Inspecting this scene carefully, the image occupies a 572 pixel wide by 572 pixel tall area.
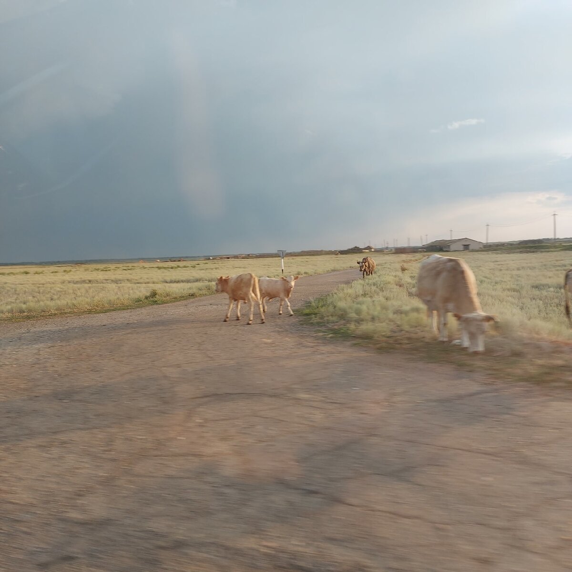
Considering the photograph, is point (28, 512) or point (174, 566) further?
point (28, 512)

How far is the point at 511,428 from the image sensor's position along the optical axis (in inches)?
188

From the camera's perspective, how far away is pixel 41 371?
8.52m

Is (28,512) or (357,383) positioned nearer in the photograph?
(28,512)

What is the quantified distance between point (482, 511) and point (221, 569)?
1.90 metres

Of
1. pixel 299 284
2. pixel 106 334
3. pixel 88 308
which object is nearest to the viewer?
pixel 106 334

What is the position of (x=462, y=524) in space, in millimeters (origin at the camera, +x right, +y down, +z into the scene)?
(1231, 1659, 3107)

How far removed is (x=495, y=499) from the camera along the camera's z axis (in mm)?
3391

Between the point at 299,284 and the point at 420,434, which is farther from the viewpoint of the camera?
the point at 299,284

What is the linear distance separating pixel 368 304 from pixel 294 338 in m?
4.67

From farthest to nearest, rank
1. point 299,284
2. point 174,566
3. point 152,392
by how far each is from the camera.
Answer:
point 299,284 → point 152,392 → point 174,566

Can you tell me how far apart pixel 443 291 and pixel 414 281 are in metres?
18.5

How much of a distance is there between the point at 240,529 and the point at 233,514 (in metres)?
0.21

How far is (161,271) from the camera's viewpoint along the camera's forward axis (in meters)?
64.5

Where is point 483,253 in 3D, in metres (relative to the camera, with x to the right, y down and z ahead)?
(33.37, -5.43, 75.31)

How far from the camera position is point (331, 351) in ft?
30.3

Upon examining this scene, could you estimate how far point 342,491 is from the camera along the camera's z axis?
3598mm

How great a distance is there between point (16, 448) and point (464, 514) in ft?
14.7

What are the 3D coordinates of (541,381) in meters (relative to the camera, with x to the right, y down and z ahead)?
(3.70, 1.39, 6.47)

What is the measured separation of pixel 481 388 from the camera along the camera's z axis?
20.6 ft

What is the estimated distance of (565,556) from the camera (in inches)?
108

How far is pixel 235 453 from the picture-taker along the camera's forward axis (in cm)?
444

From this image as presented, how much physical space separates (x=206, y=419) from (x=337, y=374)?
8.52 ft
